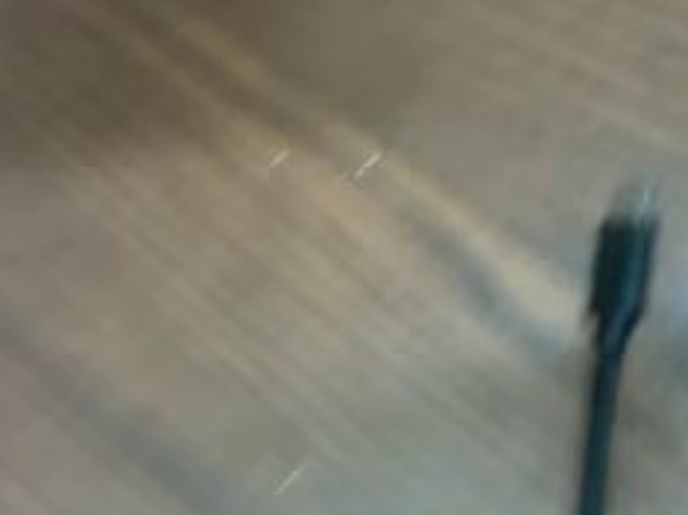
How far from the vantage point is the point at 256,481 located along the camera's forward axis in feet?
0.631

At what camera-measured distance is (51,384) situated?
8.26 inches

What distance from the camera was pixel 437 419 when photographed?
0.184 metres

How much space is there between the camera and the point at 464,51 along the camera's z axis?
0.200 meters

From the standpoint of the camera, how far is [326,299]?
0.197 metres

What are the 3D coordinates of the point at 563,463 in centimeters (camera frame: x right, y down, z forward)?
(4.2, 3.9, 17.5)

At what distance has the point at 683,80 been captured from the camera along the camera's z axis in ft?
0.606

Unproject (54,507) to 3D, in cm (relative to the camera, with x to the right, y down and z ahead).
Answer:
(-5.7, 5.1, 20.4)

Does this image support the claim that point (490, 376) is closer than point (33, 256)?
Yes

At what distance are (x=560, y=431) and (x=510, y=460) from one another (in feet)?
0.036

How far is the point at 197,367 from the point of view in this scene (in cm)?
20.1

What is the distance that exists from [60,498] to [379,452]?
6.6 centimetres

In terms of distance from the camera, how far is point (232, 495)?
193 mm

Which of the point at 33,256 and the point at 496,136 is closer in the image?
the point at 496,136

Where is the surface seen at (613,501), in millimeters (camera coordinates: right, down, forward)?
(51, 46, 171)

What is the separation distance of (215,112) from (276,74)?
0.050ft

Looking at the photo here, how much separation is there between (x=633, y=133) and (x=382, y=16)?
0.195 feet

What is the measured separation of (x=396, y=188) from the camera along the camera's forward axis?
7.77 inches

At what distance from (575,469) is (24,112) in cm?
14.2
